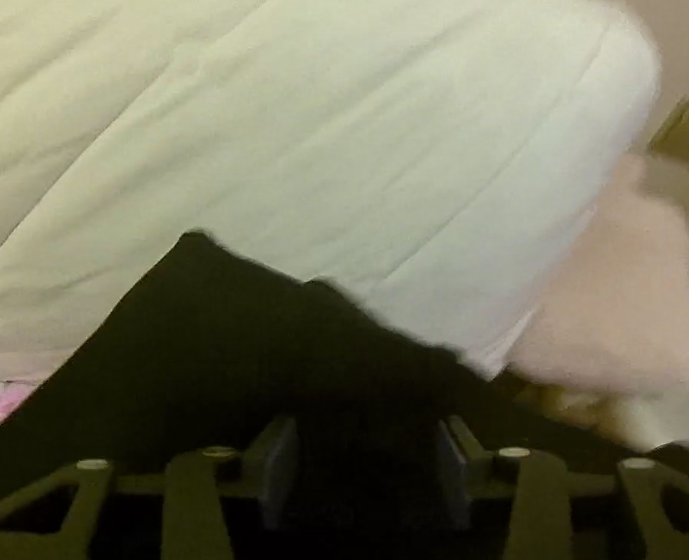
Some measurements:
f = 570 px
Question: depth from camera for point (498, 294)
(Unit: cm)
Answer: 37.5 cm

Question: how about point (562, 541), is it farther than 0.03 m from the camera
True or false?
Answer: true

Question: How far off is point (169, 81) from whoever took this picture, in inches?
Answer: 9.7 in

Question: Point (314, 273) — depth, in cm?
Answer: 30.3 cm

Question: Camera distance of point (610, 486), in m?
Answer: 0.085 m

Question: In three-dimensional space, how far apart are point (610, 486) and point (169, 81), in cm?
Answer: 23.9 cm

